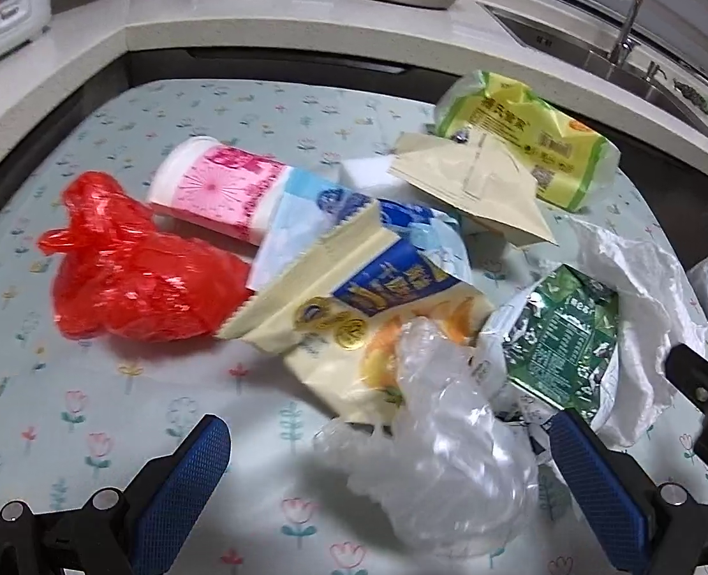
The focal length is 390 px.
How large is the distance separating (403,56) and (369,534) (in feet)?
1.56

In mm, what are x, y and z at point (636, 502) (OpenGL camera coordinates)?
(59, -46, -58)

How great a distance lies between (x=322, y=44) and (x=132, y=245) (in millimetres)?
363

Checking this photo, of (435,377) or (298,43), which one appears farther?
(298,43)

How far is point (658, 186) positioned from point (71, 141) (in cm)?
85.4

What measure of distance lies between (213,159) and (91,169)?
172 millimetres

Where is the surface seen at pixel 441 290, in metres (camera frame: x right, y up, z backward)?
(0.038, -0.001, -0.170)

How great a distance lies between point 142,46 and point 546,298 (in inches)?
21.90

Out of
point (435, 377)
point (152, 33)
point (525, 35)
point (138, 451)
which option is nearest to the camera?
point (435, 377)

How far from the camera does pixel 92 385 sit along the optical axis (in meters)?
0.18

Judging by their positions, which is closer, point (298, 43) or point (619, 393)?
point (619, 393)

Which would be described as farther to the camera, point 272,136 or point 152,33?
point 152,33

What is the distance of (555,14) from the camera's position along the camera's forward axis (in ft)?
2.43

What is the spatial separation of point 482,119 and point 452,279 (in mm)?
241

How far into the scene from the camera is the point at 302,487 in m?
0.16

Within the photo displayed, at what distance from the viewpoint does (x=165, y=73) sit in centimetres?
43.8

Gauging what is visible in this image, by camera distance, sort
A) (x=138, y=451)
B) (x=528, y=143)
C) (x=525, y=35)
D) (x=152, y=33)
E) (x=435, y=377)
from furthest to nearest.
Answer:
1. (x=525, y=35)
2. (x=152, y=33)
3. (x=528, y=143)
4. (x=138, y=451)
5. (x=435, y=377)

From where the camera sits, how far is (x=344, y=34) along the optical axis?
1.315 feet

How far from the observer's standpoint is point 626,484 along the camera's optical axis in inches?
2.53

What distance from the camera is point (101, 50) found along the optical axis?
348 mm

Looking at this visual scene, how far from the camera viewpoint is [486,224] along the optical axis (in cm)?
23.3

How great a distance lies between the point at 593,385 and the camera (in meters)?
0.17

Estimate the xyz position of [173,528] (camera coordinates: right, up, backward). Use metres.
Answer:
(-0.045, -0.057, -0.074)
